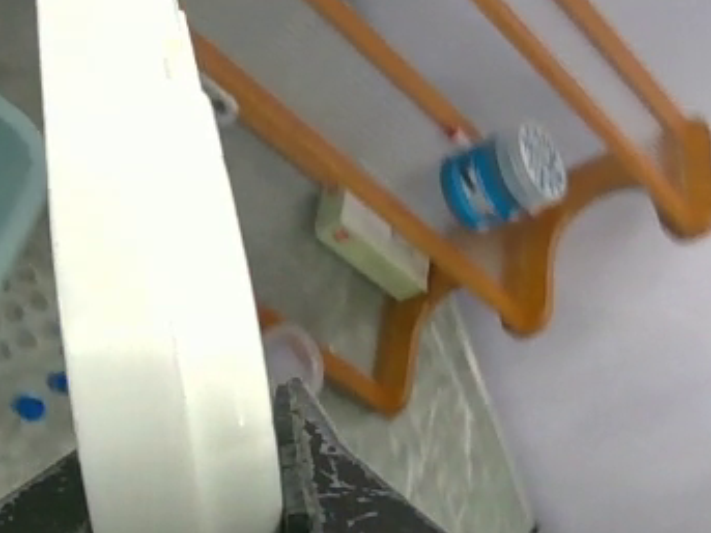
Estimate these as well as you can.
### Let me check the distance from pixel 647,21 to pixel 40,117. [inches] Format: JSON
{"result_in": 21.0}

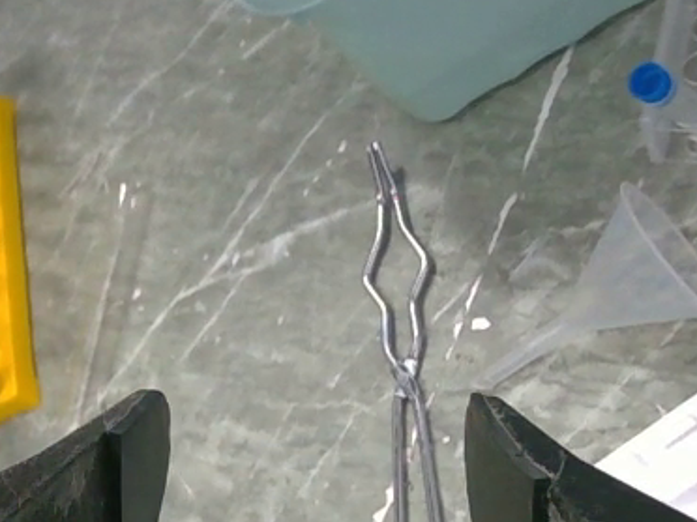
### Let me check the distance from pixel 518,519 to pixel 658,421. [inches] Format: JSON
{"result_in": 9.0}

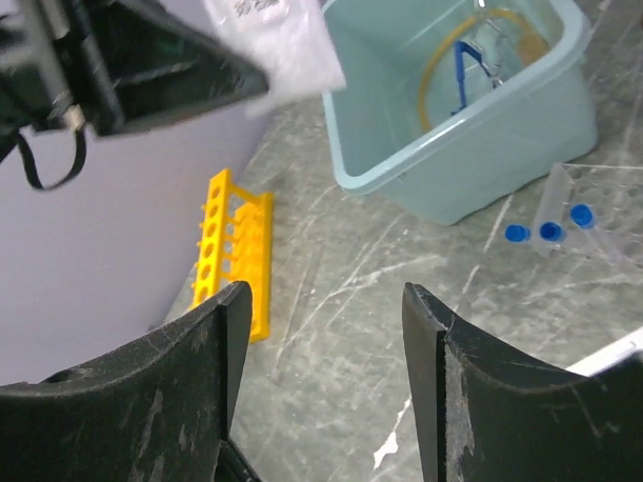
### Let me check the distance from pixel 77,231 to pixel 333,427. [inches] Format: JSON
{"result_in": 19.4}

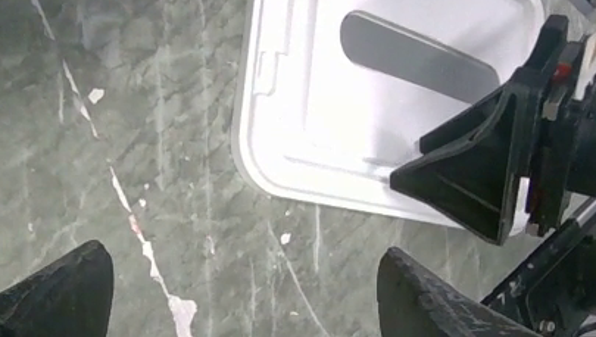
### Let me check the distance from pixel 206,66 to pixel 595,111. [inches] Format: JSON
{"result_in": 8.1}

